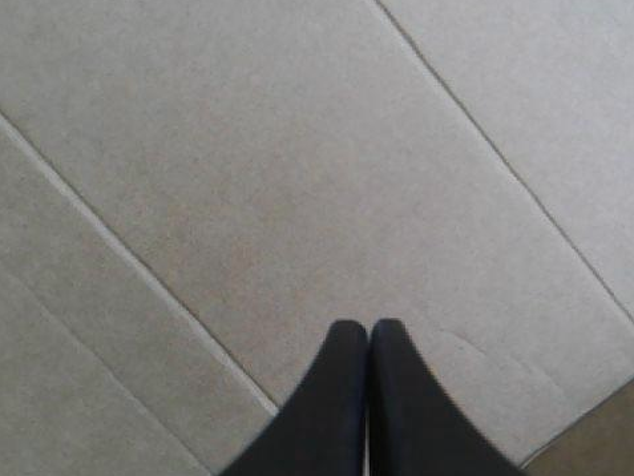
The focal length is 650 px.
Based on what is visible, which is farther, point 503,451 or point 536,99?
point 503,451

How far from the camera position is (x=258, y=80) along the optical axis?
0.180 meters

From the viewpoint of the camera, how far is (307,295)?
19.4 centimetres

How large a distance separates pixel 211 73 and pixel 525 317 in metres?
0.115

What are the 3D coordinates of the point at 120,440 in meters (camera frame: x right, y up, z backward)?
(-0.058, -0.060, -0.204)

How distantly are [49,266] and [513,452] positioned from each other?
0.148 meters

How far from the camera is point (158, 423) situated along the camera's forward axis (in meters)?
0.203

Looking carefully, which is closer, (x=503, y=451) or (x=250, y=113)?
(x=250, y=113)

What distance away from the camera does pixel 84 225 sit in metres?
0.189

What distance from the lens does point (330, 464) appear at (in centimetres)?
7.6

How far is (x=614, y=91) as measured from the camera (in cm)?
17.9

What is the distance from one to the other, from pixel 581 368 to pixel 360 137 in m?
0.097

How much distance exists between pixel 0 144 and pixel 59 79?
24mm

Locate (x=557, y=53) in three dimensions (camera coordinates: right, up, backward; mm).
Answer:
(67, 51, -177)

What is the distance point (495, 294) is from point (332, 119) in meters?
0.071

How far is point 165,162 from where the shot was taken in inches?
7.30

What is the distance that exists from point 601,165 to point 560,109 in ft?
0.067

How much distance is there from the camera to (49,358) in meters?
0.199

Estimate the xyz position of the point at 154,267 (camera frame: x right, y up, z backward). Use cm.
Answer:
(-4.6, -0.8, -19.2)

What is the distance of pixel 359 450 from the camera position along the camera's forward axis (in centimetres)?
8.1

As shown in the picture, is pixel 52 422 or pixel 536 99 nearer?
pixel 536 99
